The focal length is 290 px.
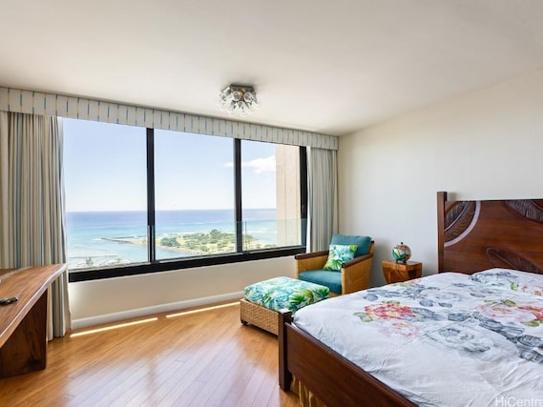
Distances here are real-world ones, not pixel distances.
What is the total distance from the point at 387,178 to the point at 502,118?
134 cm

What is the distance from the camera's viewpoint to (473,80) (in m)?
2.62

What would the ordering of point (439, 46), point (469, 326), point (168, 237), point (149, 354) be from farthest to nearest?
point (168, 237), point (149, 354), point (439, 46), point (469, 326)

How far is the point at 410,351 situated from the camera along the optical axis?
4.22ft

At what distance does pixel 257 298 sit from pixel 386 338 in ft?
5.44

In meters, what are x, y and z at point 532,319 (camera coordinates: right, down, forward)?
(1.41, 0.63, 1.61)

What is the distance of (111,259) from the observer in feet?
10.5

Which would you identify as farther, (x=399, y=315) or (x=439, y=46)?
(x=439, y=46)

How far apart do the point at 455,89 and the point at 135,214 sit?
356cm

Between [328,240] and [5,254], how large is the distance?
3.74 meters

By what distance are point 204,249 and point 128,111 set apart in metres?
1.80

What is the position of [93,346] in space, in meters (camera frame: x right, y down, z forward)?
(-1.58, 1.26, 2.58)

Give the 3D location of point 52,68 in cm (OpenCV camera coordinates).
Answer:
(-169, -105, 225)

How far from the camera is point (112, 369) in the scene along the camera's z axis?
7.27 ft

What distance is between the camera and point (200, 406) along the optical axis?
5.92 ft

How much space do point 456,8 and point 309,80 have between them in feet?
3.76

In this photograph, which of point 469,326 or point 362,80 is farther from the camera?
point 362,80

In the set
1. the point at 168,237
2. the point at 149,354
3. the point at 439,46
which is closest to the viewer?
the point at 439,46

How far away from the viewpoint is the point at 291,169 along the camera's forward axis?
4516 millimetres

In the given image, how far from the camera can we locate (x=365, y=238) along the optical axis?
12.6ft

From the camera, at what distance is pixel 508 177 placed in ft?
8.70

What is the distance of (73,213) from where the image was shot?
303 centimetres

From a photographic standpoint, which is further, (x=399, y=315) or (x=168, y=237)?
(x=168, y=237)
